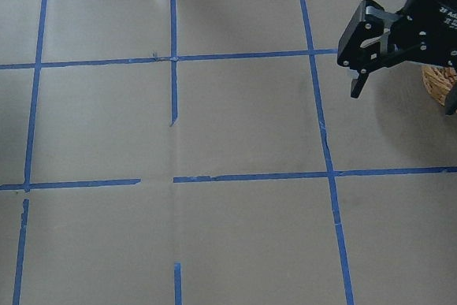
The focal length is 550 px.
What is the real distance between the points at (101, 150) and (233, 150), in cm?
21.8
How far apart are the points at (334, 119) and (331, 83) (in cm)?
7.2
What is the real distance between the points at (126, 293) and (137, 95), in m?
0.346
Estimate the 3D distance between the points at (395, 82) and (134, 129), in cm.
45.2
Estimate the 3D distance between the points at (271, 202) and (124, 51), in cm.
38.4
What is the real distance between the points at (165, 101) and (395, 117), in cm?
38.3
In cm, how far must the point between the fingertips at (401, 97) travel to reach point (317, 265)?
33.3
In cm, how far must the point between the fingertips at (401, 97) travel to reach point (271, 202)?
33.7
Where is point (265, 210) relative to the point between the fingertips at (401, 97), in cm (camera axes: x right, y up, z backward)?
-8.1, -12.5, -30.4
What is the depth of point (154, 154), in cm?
90.9
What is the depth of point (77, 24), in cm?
103.0
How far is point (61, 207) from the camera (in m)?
0.872
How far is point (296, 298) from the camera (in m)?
0.796
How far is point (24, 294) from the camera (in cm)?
82.5
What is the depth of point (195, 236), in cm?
84.1
